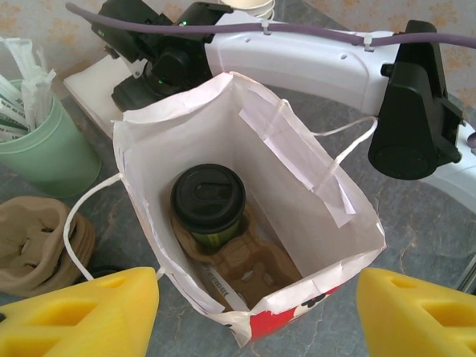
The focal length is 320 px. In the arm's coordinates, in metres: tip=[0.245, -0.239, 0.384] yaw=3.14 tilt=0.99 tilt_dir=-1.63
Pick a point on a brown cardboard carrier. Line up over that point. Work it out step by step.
Brown cardboard carrier: pixel (245, 261)
Going straight down, the gripper lands at: (244, 319)
Gap right in the picture ≈ 0.007 m
Gap up in the picture ≈ 0.089 m
Picture right, in the arm's axes = (cos(yaw), sin(yaw)) = (cos(3.14), sin(3.14)) = (-1.000, 0.002)
Picture up, in the arm's axes = (-sin(yaw), cos(yaw)) = (-0.002, -1.000)
Move = gap right × picture right + gap up × picture up = 0.007 × (-1.000, 0.002) + 0.089 × (-0.002, -1.000) = (-0.007, -0.089) m
New position = tip + move = (0.245, -0.239) + (-0.007, -0.089) = (0.238, -0.328) m
Distance to move = √((-0.007)² + (-0.089)²) = 0.089 m
Lined up to begin with (within 0.02 m)? 0.089 ≥ 0.02, so no
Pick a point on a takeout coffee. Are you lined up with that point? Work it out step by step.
Takeout coffee: pixel (211, 205)
Going straight down, the gripper lands at: (244, 319)
Gap right in the picture ≈ -0.035 m
Gap up in the picture ≈ 0.126 m
Picture right, in the arm's axes = (cos(yaw), sin(yaw)) = (cos(3.14), sin(3.14)) = (-1.000, 0.002)
Picture up, in the arm's axes = (-sin(yaw), cos(yaw)) = (-0.002, -1.000)
Move = gap right × picture right + gap up × picture up = -0.035 × (-1.000, 0.002) + 0.126 × (-0.002, -1.000) = (0.035, -0.126) m
New position = tip + move = (0.245, -0.239) + (0.035, -0.126) = (0.280, -0.365) m
Distance to move = √(0.035² + (-0.126)²) = 0.131 m
Lined up (within 0.02 m)? 0.131 ≥ 0.02, so no
